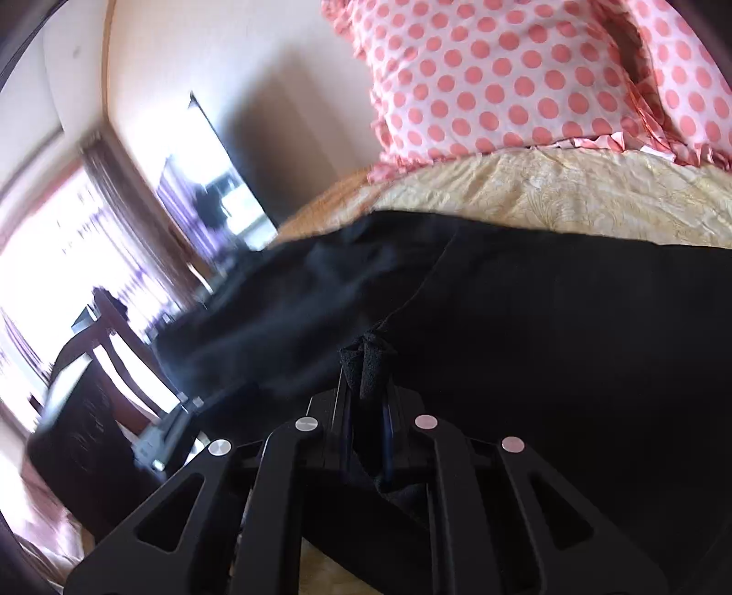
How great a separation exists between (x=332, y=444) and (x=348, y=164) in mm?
853

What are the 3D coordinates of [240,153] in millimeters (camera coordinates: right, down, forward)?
(-432, -498, 800)

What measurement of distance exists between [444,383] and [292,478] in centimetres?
10.1

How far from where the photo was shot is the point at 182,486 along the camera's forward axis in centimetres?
5.1

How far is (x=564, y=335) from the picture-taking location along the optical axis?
128mm

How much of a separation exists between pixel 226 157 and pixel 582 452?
1058 mm

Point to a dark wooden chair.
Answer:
[96, 366]

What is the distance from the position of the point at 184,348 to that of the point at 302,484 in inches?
11.00

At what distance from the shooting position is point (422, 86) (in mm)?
369

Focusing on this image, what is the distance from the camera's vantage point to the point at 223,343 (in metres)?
0.254

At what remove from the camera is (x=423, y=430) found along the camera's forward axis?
7.4 centimetres

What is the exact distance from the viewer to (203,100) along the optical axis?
725 mm

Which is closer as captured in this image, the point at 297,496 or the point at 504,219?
the point at 297,496

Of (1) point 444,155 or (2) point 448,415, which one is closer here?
(2) point 448,415

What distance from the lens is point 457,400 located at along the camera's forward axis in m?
0.131

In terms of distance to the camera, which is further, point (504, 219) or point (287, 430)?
point (504, 219)

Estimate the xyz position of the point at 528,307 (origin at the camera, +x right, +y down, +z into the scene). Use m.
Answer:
(0.096, 0.004, 0.152)

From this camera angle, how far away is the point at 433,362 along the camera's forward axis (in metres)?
0.151
